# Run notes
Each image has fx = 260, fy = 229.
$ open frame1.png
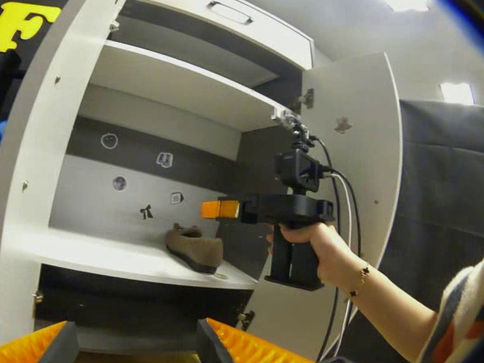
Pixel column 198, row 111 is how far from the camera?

approximately 70.6 cm

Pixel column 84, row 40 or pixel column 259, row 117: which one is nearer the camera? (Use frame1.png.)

pixel column 84, row 40

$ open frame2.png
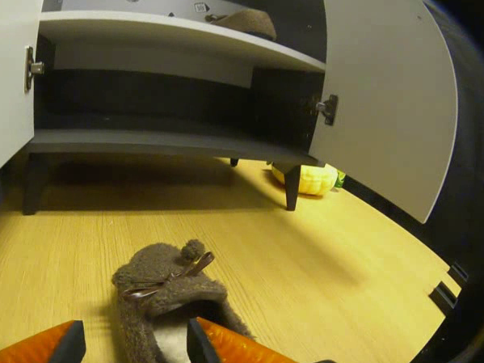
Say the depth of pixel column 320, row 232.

approximately 44.0 cm

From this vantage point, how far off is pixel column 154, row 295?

approximately 14.1 cm

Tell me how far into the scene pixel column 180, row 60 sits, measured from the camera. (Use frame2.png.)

approximately 51.4 cm

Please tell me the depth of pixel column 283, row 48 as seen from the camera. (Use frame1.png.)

approximately 57.6 cm

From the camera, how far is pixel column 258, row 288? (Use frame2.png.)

approximately 26.8 cm

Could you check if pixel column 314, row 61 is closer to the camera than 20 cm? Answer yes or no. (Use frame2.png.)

no

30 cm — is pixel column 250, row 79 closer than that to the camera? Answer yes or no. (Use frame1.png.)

no

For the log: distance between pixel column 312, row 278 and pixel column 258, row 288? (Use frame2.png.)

approximately 8.7 cm

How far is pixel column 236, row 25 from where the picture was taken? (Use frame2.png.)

approximately 39.6 cm

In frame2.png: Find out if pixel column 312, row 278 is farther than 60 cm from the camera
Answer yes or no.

no

